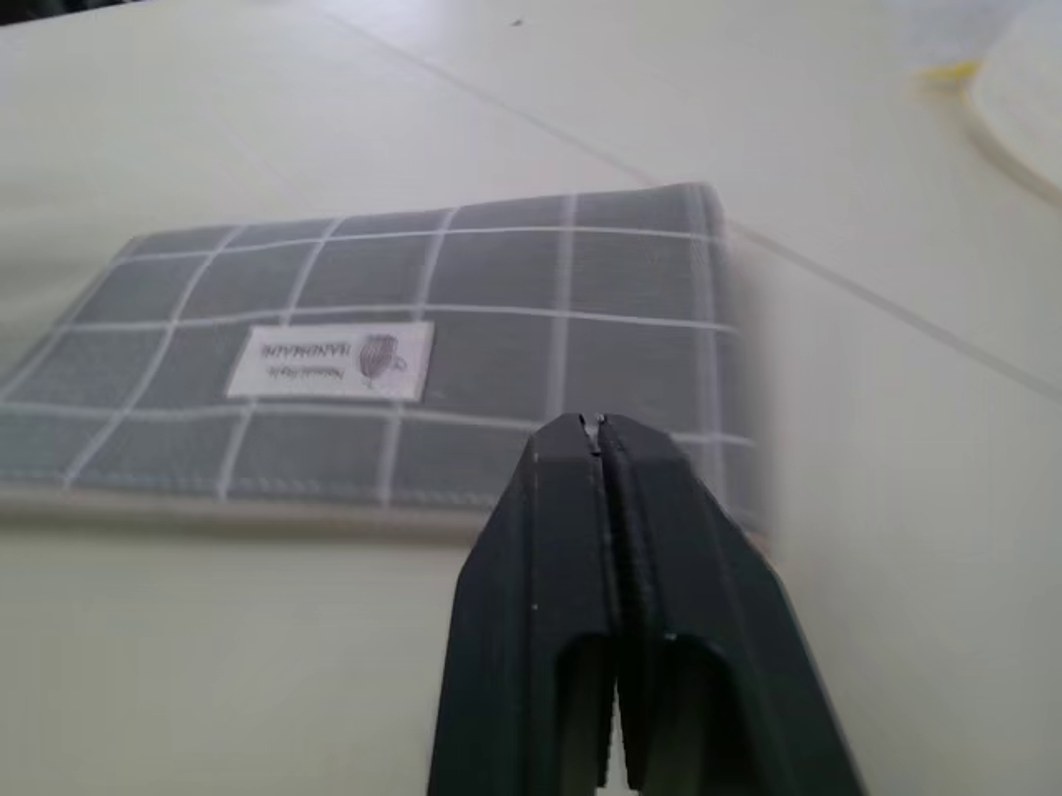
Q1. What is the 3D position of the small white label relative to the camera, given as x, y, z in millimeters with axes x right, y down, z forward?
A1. (-52, -10, 176)

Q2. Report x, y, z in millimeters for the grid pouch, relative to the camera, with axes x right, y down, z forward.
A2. (-29, -9, 174)

